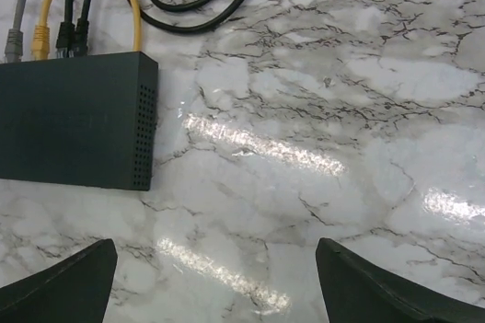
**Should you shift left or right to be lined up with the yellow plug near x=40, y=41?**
The answer is left.

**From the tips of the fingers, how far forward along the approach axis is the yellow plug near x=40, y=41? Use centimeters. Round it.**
About 22 cm.

